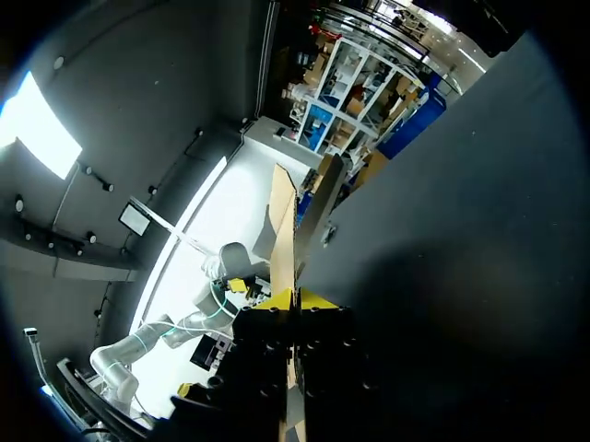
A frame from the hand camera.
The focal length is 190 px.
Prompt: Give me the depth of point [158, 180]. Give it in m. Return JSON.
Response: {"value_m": 2.92}

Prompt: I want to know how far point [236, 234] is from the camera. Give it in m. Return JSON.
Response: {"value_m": 3.34}

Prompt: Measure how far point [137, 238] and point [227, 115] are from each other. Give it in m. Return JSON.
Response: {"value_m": 3.12}

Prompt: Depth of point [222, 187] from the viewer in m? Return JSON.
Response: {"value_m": 3.52}

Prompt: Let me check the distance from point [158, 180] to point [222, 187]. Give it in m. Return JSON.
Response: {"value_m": 1.33}

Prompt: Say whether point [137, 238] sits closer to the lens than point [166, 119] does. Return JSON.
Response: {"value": false}

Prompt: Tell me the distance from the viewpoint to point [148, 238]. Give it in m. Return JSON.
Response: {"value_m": 2.82}

